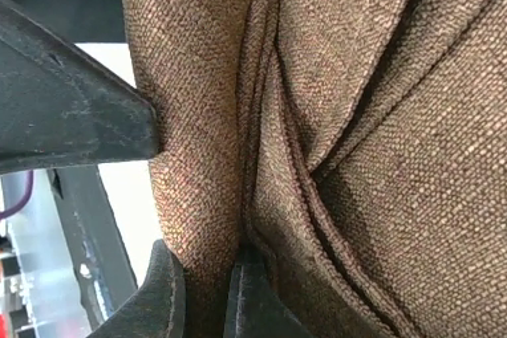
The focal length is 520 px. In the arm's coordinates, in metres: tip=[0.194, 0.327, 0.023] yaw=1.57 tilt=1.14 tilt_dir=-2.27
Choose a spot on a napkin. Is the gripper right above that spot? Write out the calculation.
Napkin: pixel (206, 302)
Where the gripper would land: (236, 251)
Gap right in the picture ≈ 0.041 m (measured parallel to the ground, though from here the point appears left of the landing spot)
Gap up in the picture ≈ 0.009 m (measured parallel to the ground, though from here the point appears below the landing spot)
Picture right, in the arm's axes = (cos(yaw), sin(yaw)) = (cos(1.57), sin(1.57)) = (0.001, 1.000)
Picture up, in the arm's axes = (-sin(yaw), cos(yaw)) = (-1.000, 0.001)
Move = gap right × picture right + gap up × picture up = 0.041 × (0.001, 1.000) + 0.009 × (-1.000, 0.001) = (-0.009, 0.041) m
Goal = tip + move = (0.194, 0.327) + (-0.009, 0.041) = (0.185, 0.368) m
Length of the move = √((-0.009)² + 0.041²) = 0.042 m
Lined up (within 0.02 m)? 0.042 ≥ 0.02, so no
